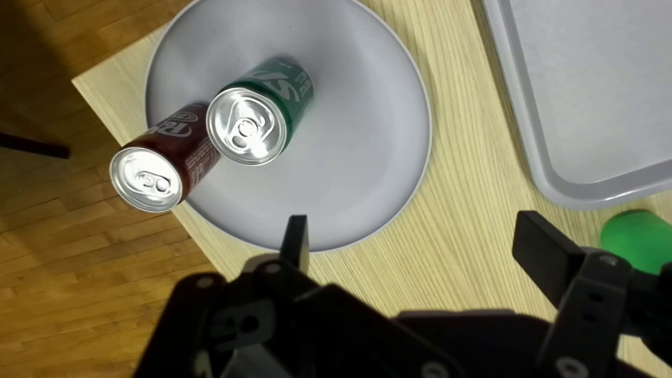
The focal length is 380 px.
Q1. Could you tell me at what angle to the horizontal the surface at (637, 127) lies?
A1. Around 1°

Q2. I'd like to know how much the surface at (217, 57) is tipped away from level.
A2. Around 5°

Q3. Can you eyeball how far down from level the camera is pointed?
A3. Around 60°

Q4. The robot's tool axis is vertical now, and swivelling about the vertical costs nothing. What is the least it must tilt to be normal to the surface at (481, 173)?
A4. Around 0°

